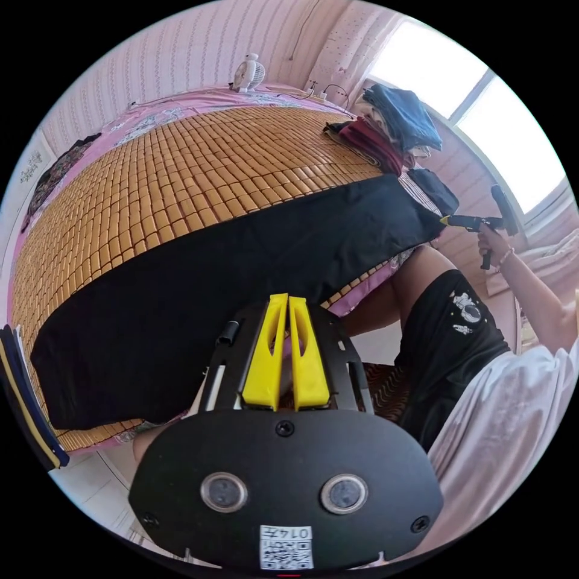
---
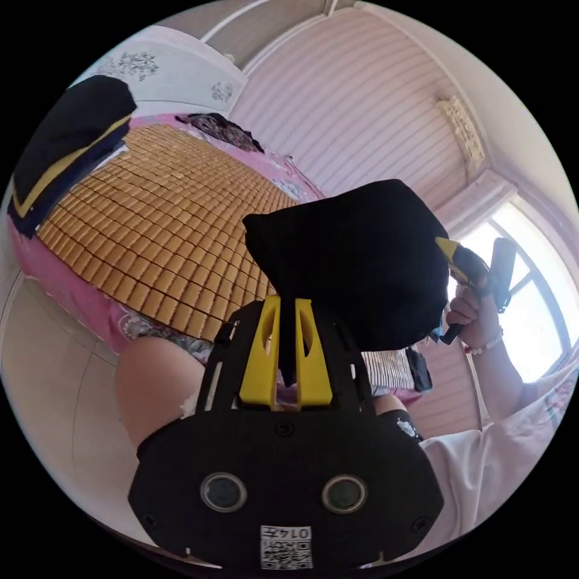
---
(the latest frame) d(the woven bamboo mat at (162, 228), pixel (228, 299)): 202 mm
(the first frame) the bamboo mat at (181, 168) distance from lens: 290 mm
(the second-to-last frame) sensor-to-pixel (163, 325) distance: 195 mm
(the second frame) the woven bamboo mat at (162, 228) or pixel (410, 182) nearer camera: The woven bamboo mat at (162, 228)
